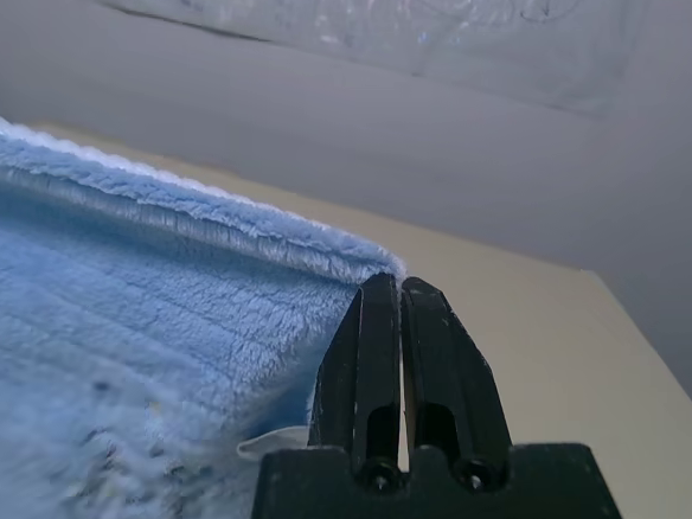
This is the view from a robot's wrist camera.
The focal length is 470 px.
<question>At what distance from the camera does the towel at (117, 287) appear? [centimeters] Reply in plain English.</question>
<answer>From the viewpoint of this photo, the towel at (117, 287) is 17.7 centimetres away.</answer>
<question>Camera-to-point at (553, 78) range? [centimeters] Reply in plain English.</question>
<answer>The range from the camera to the point at (553, 78) is 96.1 centimetres.</answer>
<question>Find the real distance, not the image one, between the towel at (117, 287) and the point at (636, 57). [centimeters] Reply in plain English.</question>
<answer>The Euclidean distance from the towel at (117, 287) to the point at (636, 57) measures 109.3 centimetres.</answer>
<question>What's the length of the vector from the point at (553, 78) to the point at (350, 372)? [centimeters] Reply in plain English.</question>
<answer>The 3D distance between the point at (553, 78) and the point at (350, 372) comes to 105.4 centimetres.</answer>
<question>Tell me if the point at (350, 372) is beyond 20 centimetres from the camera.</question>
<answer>No.</answer>
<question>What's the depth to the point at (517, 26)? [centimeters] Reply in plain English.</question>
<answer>The point at (517, 26) is at a depth of 94.0 centimetres.</answer>
